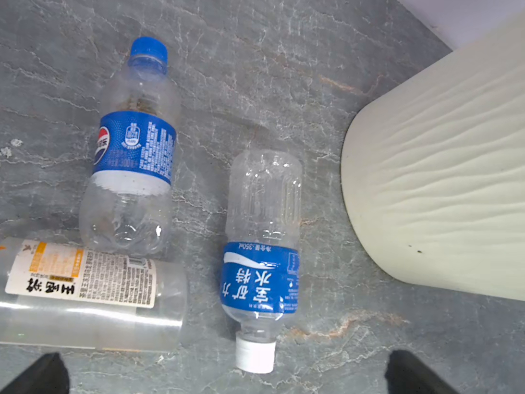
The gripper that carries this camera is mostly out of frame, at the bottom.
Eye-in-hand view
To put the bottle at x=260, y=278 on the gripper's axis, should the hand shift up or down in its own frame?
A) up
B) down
B) down
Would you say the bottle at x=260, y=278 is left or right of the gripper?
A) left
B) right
B) right
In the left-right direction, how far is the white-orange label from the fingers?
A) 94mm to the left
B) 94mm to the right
A) 94mm to the left
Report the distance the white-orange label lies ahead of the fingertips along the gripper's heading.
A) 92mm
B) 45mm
A) 92mm
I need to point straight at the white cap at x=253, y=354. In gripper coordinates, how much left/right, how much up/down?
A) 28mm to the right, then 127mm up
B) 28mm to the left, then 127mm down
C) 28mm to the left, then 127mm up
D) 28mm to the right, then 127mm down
D) 28mm to the right, then 127mm down
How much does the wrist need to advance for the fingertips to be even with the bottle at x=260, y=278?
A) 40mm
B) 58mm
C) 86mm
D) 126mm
D) 126mm
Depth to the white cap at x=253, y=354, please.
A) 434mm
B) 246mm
B) 246mm
